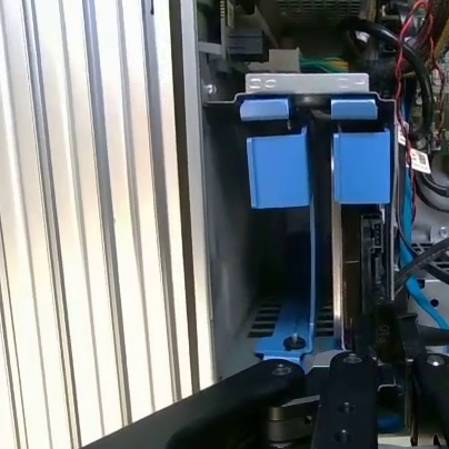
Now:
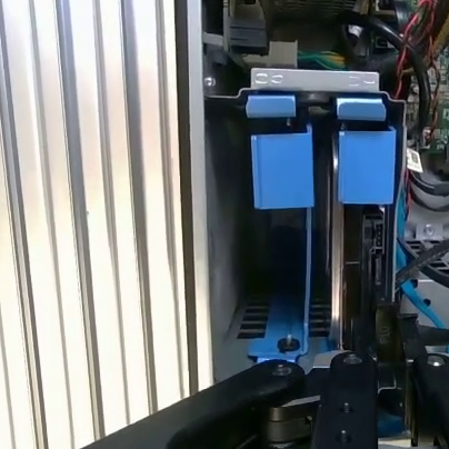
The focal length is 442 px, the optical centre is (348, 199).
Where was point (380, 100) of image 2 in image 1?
[372, 100]
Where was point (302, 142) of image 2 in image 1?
[296, 144]
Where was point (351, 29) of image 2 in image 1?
[359, 35]
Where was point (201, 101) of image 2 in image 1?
[197, 107]
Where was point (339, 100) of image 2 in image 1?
[332, 102]
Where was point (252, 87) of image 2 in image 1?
[247, 92]
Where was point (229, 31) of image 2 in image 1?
[227, 40]
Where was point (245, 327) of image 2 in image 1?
[255, 326]
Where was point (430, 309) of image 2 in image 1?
[437, 310]
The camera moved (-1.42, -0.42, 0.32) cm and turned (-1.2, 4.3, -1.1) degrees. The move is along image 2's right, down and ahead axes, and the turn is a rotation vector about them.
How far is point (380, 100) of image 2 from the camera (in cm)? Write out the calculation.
Same point in image 1: (372, 100)
Lens distortion: small
Without the rotation = (372, 100) rotated by (1.2, -4.3, 1.1) degrees = (341, 91)
Parallax in x = 341 − 380 = -39 px
Pixels from centre = 341 − 348 = -7 px
Depth = (focal length × move right − pixels from centre × move ahead) / parallax = (442 × (-1.42) − (-7) × 0.32) / (-39) = (-627.64 − (-2.24)) / (-39) = -625.4 / (-39) = 16.0 cm
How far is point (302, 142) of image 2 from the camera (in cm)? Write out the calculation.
Same point in image 1: (296, 144)
Lens distortion: small
Without the rotation = (296, 144) rotated by (1.2, -4.3, 1.1) degrees = (263, 133)
Parallax in x = 263 − 302 = -39 px
Pixels from centre = 263 − 348 = -85 px
Depth = (focal length × move right − pixels from centre × move ahead) / parallax = (442 × (-1.42) − (-85) × 0.32) / (-39) = (-627.64 − (-27.2)) / (-39) = -600.44 / (-39) = 15.4 cm
